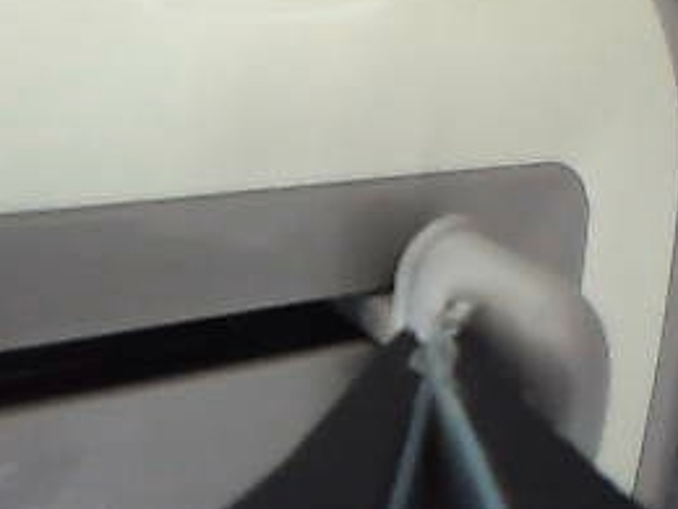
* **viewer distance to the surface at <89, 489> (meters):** 0.132
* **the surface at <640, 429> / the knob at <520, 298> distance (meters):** 0.058
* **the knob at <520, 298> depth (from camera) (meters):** 0.132
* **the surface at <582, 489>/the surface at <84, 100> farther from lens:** surface at <84, 100>
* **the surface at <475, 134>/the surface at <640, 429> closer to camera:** surface at <475, 134>
